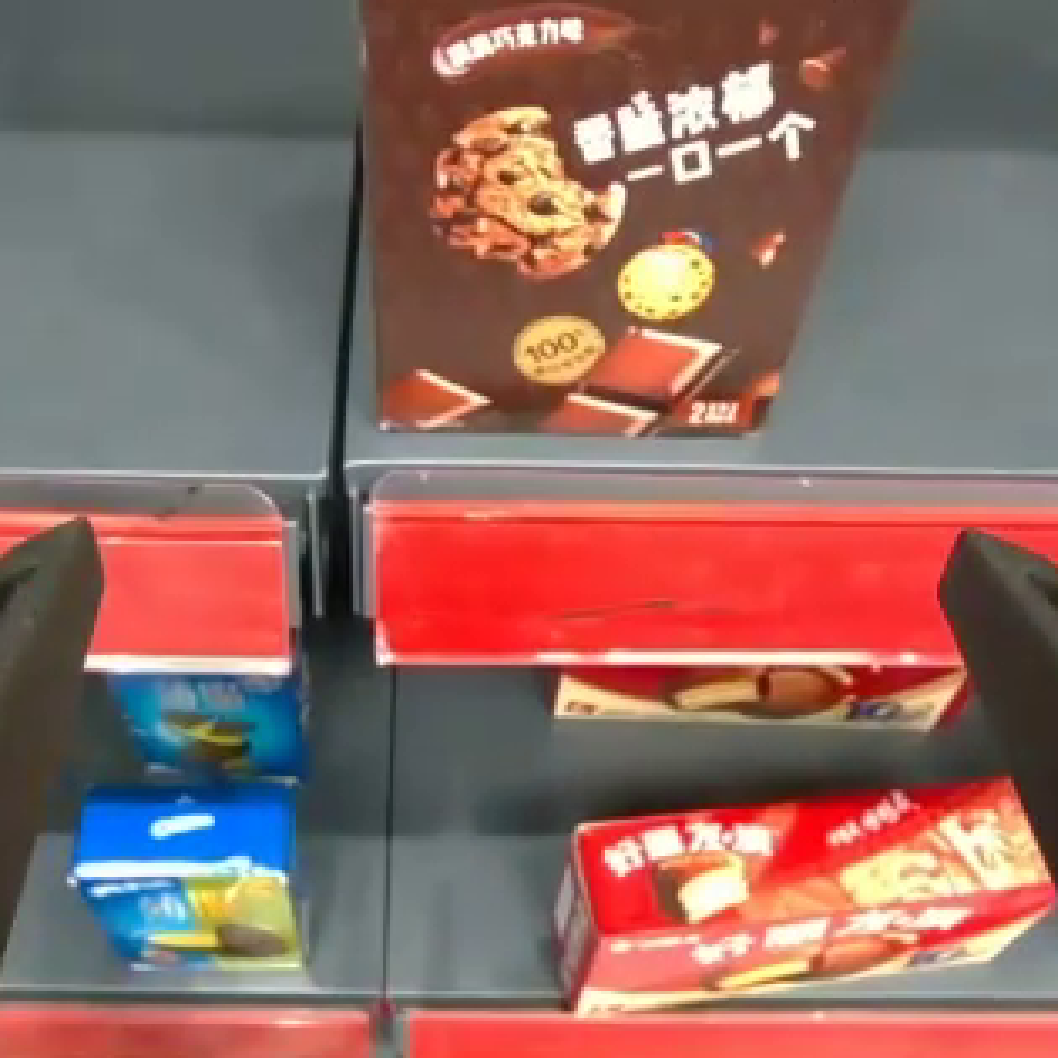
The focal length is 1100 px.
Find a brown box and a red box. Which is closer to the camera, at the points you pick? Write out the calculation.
Brown box: at (609, 125), depth ~ 19.6 cm
Red box: at (720, 901), depth ~ 49.8 cm
Comparison: 19.6 < 49.8
Closer: brown box
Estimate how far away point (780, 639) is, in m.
0.259
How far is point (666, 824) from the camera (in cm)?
51.7
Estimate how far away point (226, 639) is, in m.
0.264
